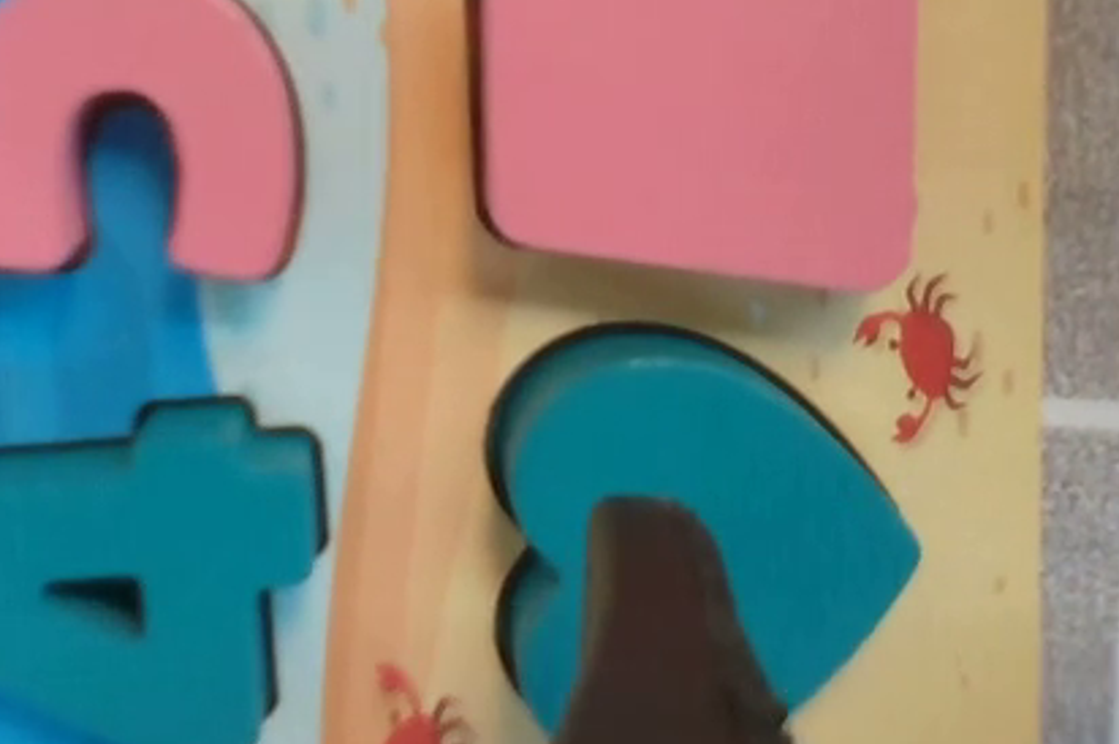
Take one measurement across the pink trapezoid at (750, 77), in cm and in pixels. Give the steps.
Real size: about 3.4 cm
Edges: (478, 72), (917, 81)
Apparent size = sqrt((917 - 478)^2 + (81 - 72)^2) = 439 px
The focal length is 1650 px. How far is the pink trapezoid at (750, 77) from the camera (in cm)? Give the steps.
Distance from the camera = focal length * real size / apparent size = 1650 * 3.4 / 439 = 12.8 cm
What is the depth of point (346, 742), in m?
0.145
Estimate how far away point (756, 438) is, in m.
0.134
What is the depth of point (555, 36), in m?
0.127
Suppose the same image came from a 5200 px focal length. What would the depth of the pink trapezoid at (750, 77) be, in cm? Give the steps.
Distance from the camera = focal length * real size / apparent size = 5200 * 3.4 / 439 = 40.3 cm
